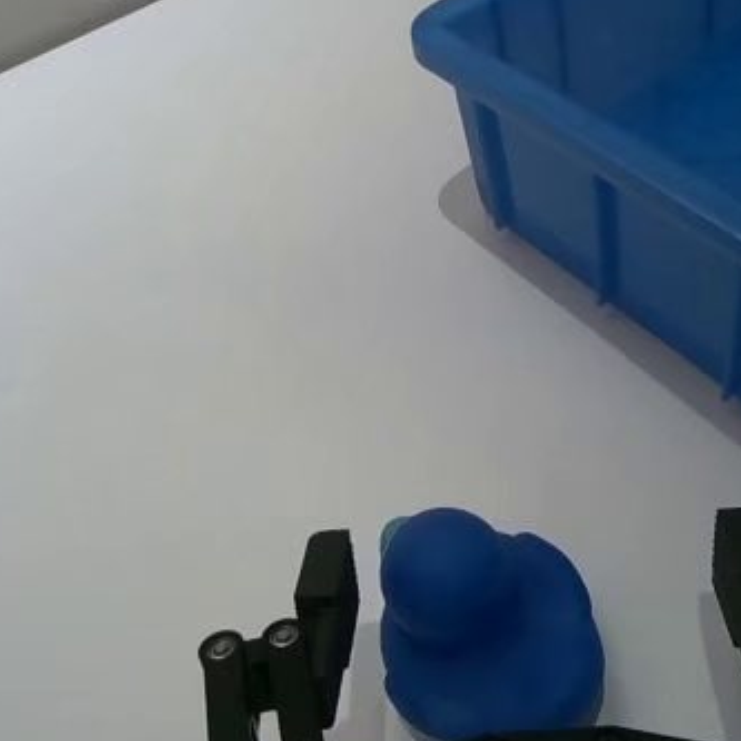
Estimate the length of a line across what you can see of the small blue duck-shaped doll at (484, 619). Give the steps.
Physical size ≈ 4.1 cm
Opposite edges: (383, 632), (591, 607)
Size in the image = √((591 - 383)² + (632 - 607)²) = 209 px
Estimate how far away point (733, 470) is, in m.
0.212
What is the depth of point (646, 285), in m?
0.227
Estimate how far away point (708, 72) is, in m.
0.307
